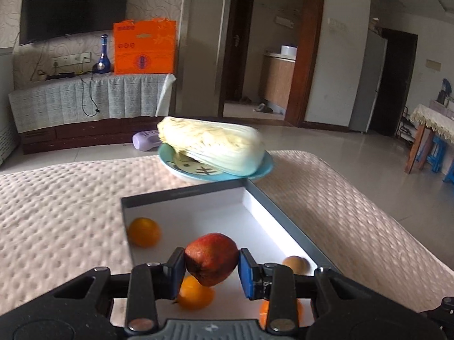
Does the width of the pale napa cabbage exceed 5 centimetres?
yes
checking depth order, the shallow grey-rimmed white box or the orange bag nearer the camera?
shallow grey-rimmed white box
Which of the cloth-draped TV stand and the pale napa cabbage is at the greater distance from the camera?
cloth-draped TV stand
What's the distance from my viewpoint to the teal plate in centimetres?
37.7
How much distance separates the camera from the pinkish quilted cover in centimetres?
26.4
